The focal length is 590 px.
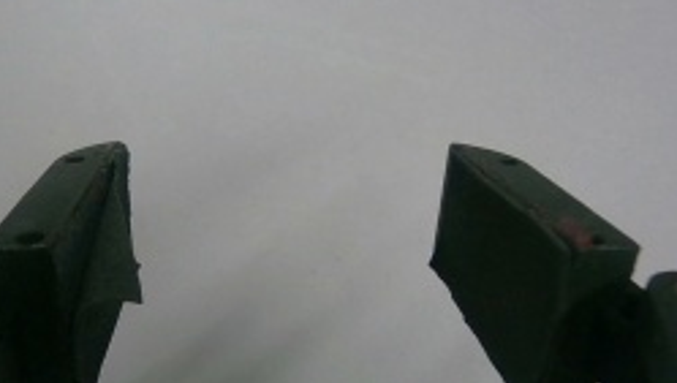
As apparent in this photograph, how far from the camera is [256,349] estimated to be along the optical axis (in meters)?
0.134

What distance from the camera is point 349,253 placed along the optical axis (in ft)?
0.503

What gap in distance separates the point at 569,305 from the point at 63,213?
0.068 metres

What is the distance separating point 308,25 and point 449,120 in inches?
2.07

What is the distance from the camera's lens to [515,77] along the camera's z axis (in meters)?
0.201

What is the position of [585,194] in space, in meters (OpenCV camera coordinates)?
(0.071, 0.001, 0.184)

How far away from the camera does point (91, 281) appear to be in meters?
0.082

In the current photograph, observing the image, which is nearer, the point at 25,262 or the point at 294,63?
the point at 25,262

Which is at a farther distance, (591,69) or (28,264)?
(591,69)

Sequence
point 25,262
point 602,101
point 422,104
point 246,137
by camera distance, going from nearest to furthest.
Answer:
point 25,262
point 246,137
point 422,104
point 602,101

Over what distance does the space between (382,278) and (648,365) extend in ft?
0.279

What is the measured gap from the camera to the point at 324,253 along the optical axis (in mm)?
151

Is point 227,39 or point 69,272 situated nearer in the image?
point 69,272

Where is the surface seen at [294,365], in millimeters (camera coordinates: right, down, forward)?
(-10, 40, 135)

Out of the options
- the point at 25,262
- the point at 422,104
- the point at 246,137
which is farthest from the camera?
the point at 422,104

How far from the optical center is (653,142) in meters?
0.202

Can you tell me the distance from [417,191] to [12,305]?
0.385ft

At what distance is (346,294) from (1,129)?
98 mm

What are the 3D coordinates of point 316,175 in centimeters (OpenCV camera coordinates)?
(-0.6, -0.4, 16.2)

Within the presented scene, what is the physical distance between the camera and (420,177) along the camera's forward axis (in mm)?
171

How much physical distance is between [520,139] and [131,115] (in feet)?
0.376

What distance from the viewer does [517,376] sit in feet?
0.295

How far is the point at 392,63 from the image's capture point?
19.0 centimetres
